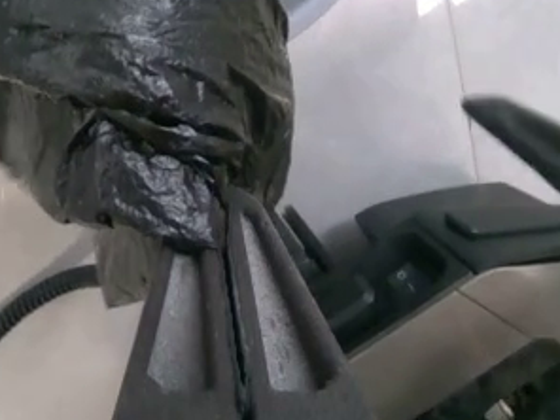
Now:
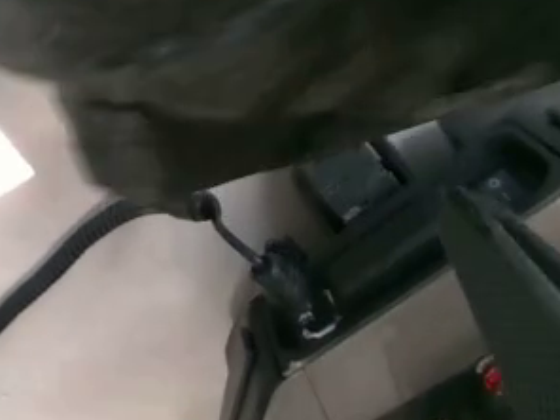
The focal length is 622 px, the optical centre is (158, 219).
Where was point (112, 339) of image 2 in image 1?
[40, 410]
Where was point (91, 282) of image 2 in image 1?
[24, 352]
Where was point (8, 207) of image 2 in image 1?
out of view
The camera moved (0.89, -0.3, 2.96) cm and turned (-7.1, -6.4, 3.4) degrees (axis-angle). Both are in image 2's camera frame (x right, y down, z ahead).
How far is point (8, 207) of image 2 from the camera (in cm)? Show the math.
In image 1: out of view, so can't triangulate
Estimated depth ≈ 58.9 cm
